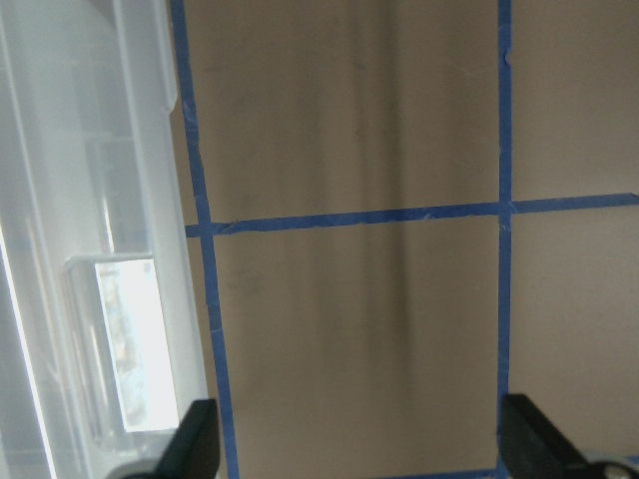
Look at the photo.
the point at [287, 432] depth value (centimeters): 40.4
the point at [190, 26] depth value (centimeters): 33.6
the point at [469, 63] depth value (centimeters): 34.7
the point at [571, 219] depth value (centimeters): 37.3
